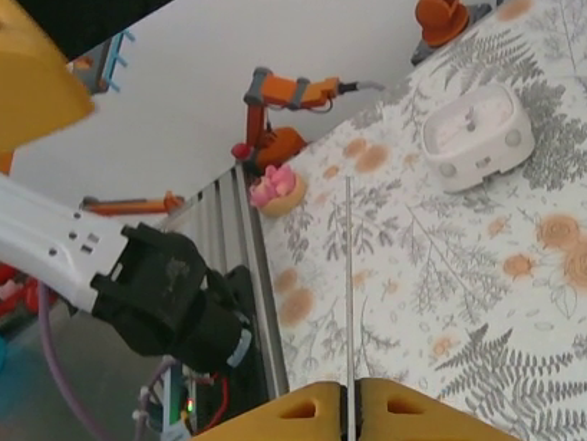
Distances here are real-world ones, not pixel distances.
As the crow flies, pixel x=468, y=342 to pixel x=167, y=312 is twenty-three centimetres.
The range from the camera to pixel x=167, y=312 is forty-five centimetres.
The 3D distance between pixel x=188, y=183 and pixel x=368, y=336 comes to forty-two centimetres.
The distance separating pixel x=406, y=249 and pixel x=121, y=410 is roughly thirty-four centimetres.
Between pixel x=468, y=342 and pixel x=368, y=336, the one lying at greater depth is pixel x=368, y=336.
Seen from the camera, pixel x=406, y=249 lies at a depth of forty-nine centimetres.
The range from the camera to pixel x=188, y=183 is eighty centimetres.
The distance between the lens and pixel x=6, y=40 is ten centimetres.
